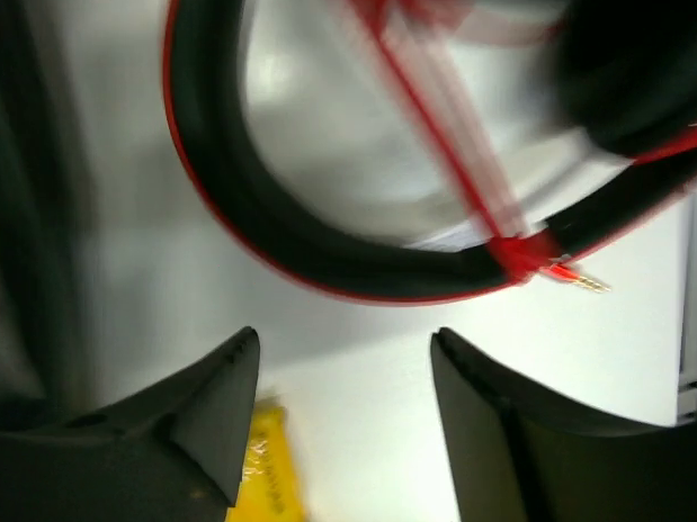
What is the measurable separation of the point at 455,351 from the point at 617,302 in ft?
0.51

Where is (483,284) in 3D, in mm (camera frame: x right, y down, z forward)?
(50, 9, 164)

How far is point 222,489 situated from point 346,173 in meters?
0.12

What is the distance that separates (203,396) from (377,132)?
0.12 m

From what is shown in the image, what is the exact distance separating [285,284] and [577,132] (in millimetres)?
142

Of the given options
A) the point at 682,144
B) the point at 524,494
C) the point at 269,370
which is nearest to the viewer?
the point at 524,494

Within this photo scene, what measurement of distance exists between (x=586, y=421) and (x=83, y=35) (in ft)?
0.60

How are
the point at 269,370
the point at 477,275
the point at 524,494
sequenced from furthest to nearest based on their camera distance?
1. the point at 269,370
2. the point at 477,275
3. the point at 524,494

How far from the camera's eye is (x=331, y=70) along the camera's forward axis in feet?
0.54

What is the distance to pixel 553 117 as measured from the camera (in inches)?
7.10

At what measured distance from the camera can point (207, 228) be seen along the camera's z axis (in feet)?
0.62

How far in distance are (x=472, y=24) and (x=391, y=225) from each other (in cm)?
8.3

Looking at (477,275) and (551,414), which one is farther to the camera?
(477,275)

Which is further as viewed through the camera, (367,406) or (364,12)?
(367,406)

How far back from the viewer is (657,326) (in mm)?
237

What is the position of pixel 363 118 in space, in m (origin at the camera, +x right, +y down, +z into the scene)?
(0.006, -0.056, 0.174)

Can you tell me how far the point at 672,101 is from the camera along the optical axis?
11.3 centimetres

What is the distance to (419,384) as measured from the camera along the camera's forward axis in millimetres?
239

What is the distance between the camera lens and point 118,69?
0.15 metres

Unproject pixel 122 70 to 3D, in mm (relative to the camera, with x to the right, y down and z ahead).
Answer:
(-80, -67, 156)

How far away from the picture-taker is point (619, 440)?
0.05m

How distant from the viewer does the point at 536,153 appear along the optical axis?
18.7 cm
